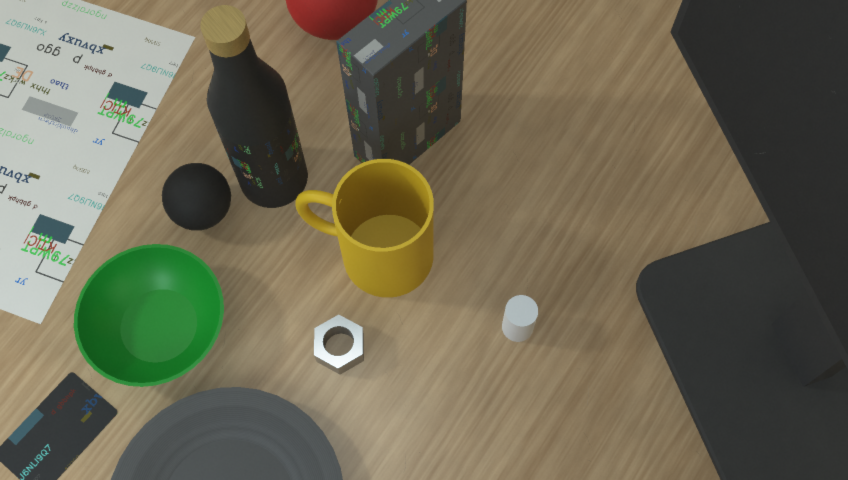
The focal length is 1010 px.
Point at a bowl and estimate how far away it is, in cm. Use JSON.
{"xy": [148, 315], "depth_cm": 83.4}
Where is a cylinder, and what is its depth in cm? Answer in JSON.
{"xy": [519, 318], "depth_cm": 79.1}
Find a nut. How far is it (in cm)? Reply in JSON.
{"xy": [334, 329], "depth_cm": 81.8}
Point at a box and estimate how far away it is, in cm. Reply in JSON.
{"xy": [403, 77], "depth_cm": 75.3}
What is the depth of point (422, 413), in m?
0.81
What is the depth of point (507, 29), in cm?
94.2
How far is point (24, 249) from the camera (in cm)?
86.2
